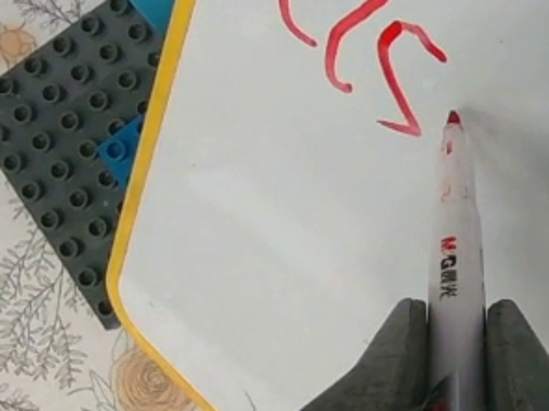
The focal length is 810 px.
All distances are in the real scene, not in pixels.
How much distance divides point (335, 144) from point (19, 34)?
0.250 meters

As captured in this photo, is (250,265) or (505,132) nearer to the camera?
(505,132)

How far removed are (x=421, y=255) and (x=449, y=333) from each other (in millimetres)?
91

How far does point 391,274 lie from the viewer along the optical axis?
230mm

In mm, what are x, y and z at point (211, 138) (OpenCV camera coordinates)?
(-18, -21, 259)

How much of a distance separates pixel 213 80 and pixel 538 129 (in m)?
0.106

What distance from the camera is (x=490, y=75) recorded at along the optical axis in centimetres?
17.6

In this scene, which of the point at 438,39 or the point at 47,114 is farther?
the point at 47,114

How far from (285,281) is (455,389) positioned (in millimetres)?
155

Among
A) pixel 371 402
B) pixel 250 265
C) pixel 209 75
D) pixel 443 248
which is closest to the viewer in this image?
pixel 371 402

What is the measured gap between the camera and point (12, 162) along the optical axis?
40.4 cm

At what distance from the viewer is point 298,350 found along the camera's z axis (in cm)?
28.2

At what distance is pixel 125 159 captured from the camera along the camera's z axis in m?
0.368

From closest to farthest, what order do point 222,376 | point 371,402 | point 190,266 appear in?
point 371,402 < point 190,266 < point 222,376

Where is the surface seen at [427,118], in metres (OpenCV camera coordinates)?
(0.037, -0.021, 0.194)

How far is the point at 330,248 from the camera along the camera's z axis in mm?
243

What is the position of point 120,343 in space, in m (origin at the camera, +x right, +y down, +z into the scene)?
(-0.068, 0.063, 0.392)

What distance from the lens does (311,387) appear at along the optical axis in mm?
288

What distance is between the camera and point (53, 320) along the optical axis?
0.402 metres

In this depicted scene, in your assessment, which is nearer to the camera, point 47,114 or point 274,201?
point 274,201

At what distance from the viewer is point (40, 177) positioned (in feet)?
1.314

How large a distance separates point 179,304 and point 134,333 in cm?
4.9

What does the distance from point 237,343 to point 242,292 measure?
0.029 m
